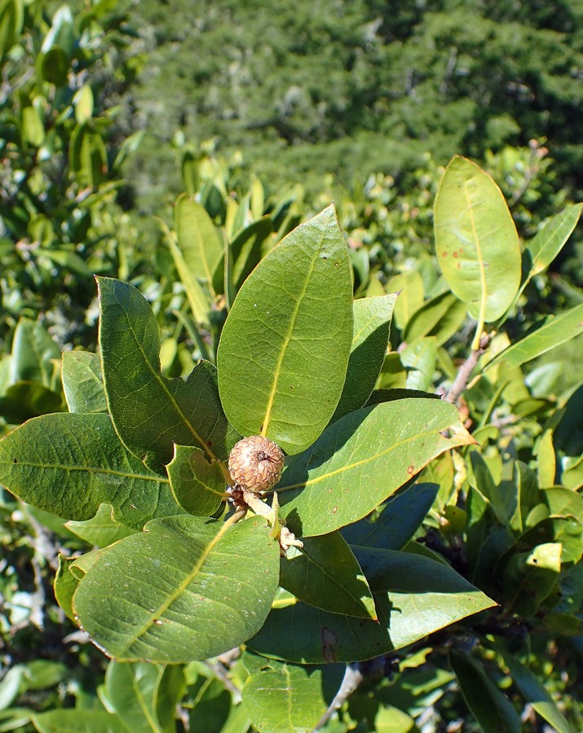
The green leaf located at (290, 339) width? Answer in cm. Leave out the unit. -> 3.1
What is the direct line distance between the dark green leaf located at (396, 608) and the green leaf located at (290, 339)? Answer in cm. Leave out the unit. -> 8.1
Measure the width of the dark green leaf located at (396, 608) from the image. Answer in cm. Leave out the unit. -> 2.8
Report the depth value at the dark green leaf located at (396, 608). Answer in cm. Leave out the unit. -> 23.4
